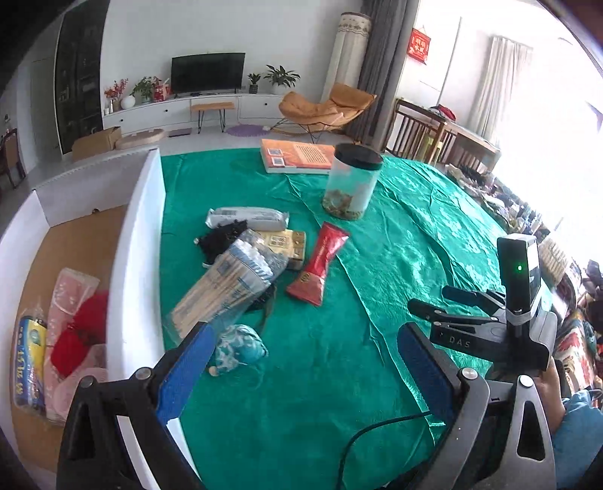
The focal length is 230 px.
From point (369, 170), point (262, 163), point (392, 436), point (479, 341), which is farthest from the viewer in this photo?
point (262, 163)

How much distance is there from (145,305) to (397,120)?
2750 millimetres

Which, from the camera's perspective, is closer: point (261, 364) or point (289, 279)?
point (261, 364)

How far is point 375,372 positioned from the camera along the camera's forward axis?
21.9cm

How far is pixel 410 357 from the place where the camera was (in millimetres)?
93

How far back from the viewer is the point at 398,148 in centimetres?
222.4

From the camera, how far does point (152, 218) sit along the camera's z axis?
0.835 feet

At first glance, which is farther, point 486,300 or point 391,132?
point 391,132

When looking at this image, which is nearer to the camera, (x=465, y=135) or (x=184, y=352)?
(x=184, y=352)

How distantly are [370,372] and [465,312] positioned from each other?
20.0cm

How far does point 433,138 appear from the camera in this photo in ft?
5.628

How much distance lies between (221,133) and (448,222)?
2334 millimetres

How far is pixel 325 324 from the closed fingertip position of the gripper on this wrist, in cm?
13.0

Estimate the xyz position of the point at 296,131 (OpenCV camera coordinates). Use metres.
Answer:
(-0.087, -1.342, 2.175)

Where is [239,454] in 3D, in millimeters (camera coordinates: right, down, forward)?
(-57, 168, 142)

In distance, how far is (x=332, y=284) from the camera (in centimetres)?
29.5

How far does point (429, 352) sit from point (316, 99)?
3.187 meters

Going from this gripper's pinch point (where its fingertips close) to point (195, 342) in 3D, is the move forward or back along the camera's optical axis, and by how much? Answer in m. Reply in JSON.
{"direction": "back", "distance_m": 0.043}

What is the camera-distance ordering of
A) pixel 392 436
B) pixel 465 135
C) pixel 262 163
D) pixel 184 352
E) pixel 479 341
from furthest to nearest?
pixel 465 135, pixel 262 163, pixel 392 436, pixel 479 341, pixel 184 352

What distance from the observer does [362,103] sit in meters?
1.834

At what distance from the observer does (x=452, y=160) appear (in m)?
2.718

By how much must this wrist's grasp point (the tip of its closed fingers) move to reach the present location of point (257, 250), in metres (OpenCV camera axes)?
(-0.044, -0.044, 0.087)

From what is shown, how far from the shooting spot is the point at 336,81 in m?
2.150

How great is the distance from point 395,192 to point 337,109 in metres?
1.594

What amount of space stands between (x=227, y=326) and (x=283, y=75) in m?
2.947

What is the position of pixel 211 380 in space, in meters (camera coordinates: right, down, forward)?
(-0.088, 0.114, 0.187)

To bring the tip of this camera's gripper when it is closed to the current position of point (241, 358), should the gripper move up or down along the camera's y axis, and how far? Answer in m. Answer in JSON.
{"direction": "down", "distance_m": 0.051}
